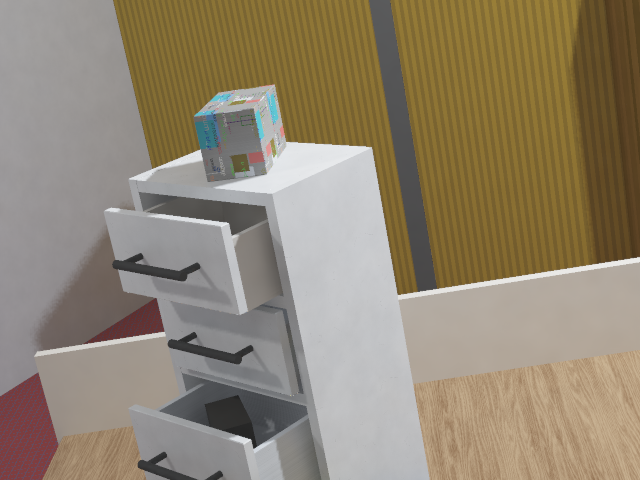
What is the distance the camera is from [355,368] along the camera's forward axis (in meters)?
1.467

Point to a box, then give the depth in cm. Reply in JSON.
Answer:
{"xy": [240, 133], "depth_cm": 141.2}

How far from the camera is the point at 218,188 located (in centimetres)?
140.5

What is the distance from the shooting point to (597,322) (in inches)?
77.13

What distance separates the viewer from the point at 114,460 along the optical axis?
194.0 cm

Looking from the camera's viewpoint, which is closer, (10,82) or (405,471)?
(405,471)

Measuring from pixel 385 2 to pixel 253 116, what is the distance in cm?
129.7

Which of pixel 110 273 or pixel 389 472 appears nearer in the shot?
pixel 389 472

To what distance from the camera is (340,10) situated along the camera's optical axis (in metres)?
4.336

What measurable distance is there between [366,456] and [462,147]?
113.13 inches

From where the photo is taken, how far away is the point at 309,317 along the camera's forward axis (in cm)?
140.2

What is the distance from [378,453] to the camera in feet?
4.959

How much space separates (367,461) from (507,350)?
54.7 cm

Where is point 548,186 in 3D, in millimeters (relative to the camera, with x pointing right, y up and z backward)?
(764, 179, -4156)

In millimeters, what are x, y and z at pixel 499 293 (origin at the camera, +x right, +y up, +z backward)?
(282, -84, -1949)

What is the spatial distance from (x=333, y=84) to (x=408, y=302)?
2.592m

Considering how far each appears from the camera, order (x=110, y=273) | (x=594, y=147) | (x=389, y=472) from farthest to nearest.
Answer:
(x=110, y=273), (x=594, y=147), (x=389, y=472)

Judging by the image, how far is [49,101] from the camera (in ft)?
15.107
